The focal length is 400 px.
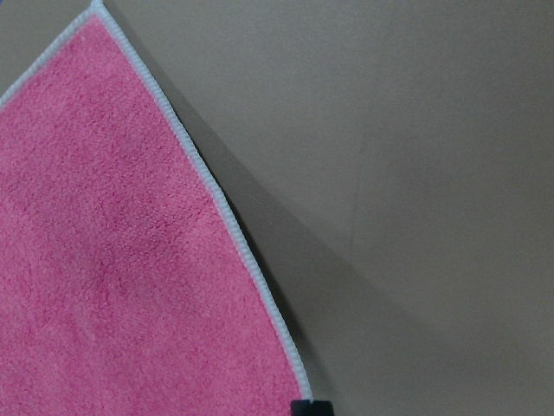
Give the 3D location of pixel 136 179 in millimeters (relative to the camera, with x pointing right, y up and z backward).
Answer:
(-74, 14, -211)

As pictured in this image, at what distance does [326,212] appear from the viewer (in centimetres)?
19.1

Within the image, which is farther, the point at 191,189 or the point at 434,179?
the point at 191,189

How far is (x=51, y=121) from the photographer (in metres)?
0.223

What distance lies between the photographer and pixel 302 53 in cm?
18.9

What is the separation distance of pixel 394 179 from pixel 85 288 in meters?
0.176

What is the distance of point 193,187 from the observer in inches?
7.99

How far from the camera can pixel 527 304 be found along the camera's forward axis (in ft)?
0.563

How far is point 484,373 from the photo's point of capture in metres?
0.178

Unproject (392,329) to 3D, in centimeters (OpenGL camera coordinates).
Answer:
(5.4, -5.8, -18.7)

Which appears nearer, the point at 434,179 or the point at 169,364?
the point at 434,179

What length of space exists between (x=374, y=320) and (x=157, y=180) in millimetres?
129

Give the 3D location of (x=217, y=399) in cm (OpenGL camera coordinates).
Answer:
(-3.0, -9.8, -20.4)

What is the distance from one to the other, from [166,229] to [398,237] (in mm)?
115

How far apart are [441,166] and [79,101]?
0.623 feet

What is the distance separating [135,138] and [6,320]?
13.9cm

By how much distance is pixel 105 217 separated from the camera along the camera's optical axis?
0.707 ft

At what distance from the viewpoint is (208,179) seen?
201 mm

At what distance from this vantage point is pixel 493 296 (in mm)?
175

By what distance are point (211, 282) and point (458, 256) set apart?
4.63 inches
